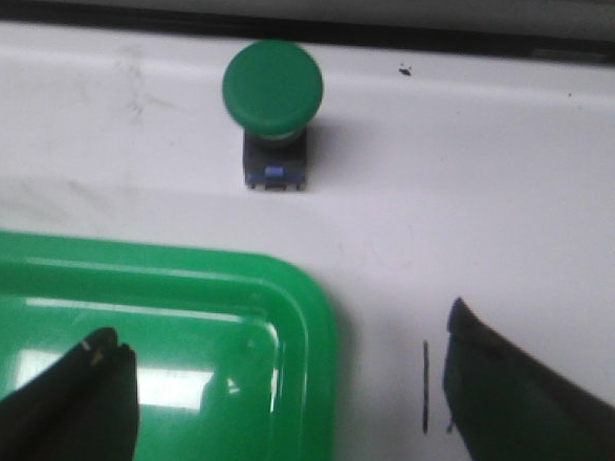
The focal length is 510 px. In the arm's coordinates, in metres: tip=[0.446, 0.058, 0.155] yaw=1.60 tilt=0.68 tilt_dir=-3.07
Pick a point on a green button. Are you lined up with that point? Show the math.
Green button: at (273, 88)
Spot straight below the gripper: (298, 376)
Offset right in the picture ≈ -0.005 m
Offset up in the picture ≈ 0.102 m
Picture right, in the arm's axes = (cos(yaw), sin(yaw)) = (cos(1.60), sin(1.60)) = (-0.029, 1.000)
Picture up, in the arm's axes = (-sin(yaw), cos(yaw)) = (-1.000, -0.029)
Move = offset right * picture right + offset up * picture up = -0.005 * (-0.029, 1.000) + 0.102 * (-1.000, -0.029) = (-0.102, -0.008) m
New position = tip + move = (0.446, 0.058) + (-0.102, -0.008) = (0.344, 0.050) m
Length of the move = sqrt((-0.102)^2 + (-0.008)^2) = 0.102 m
Lined up (within 0.02 m)? 0.102 >= 0.02, so no
